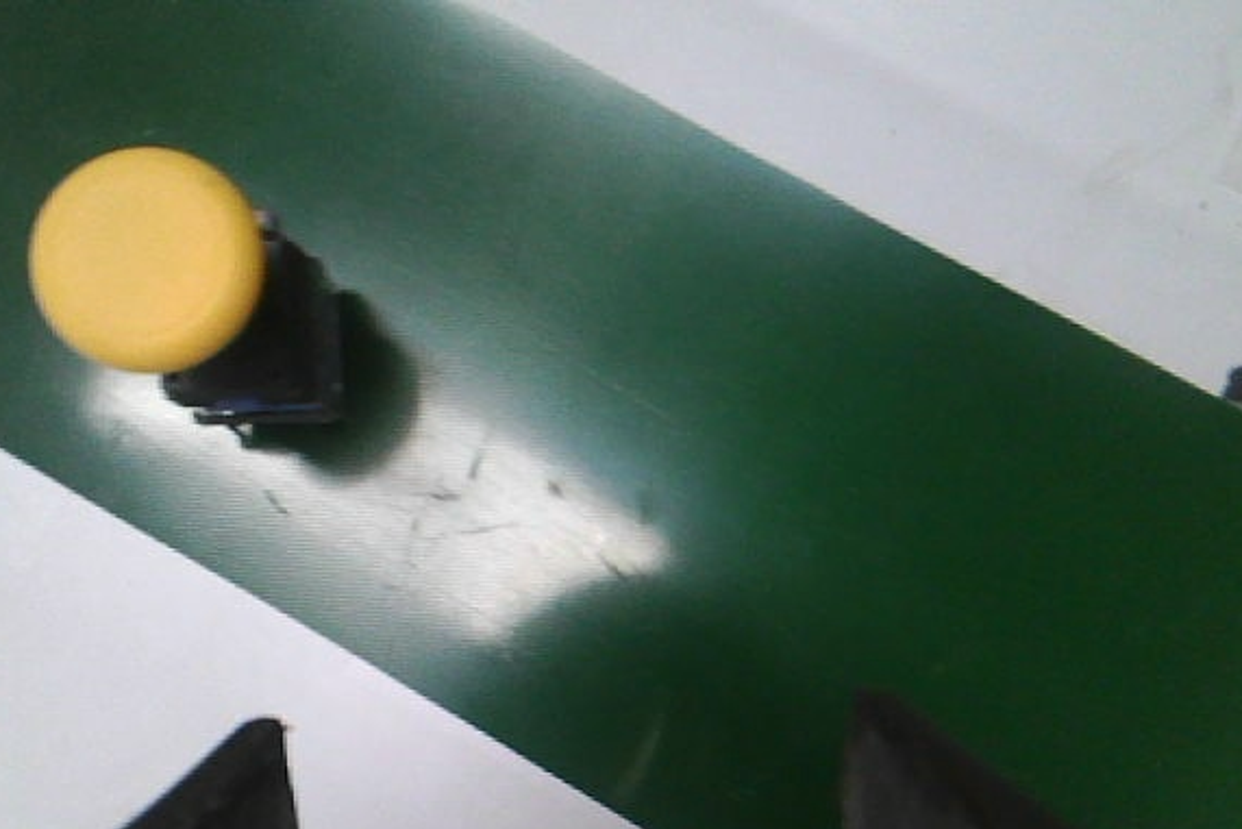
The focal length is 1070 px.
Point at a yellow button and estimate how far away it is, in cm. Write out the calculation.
Pixel: (146, 260)
Endpoints: (31, 258), (262, 258)
Apparent span = 262 - 31 = 231 px
Actual span: about 3.6 cm
Depth = focal length * actual span / apparent span = 1070 * 3.6 / 231 = 16.7 cm
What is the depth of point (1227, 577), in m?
0.239
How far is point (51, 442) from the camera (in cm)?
25.3
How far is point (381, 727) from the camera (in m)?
0.313
